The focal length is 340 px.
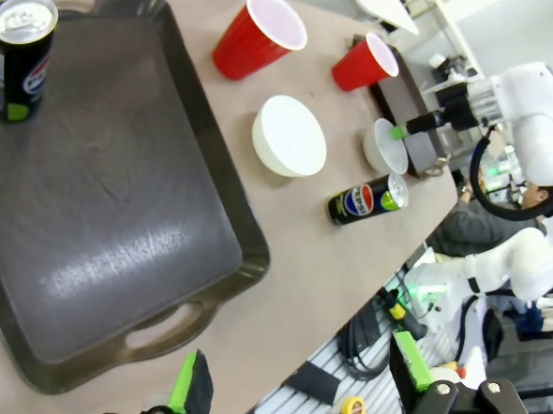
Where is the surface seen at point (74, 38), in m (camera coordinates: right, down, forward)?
(-0.223, -0.188, 0.298)

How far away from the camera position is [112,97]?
0.322m

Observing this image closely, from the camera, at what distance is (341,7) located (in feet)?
3.188

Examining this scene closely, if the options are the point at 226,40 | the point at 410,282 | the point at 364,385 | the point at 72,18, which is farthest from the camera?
the point at 410,282

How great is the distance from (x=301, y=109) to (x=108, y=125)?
25.7 centimetres

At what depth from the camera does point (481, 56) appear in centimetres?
360.8

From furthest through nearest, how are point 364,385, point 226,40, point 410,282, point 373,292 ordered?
1. point 410,282
2. point 364,385
3. point 373,292
4. point 226,40

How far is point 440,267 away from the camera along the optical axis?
0.895 m

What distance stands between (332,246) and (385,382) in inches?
17.91

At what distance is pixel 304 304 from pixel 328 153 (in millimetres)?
256

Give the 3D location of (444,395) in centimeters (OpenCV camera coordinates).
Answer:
(4.6, 5.1, 7.5)

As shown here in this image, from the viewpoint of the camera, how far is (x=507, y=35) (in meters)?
3.168

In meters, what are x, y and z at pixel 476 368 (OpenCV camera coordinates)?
(0.719, 0.572, 0.974)

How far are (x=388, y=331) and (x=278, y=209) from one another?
51.2 cm

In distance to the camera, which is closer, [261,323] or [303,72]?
[261,323]

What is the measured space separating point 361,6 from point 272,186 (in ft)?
2.656

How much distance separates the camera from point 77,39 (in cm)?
30.1

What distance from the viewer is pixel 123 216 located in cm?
30.3

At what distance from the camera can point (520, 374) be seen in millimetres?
2728

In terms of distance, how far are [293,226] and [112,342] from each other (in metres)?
0.271

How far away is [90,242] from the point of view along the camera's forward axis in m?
0.274

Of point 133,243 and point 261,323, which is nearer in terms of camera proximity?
point 133,243

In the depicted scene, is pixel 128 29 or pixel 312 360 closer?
pixel 128 29
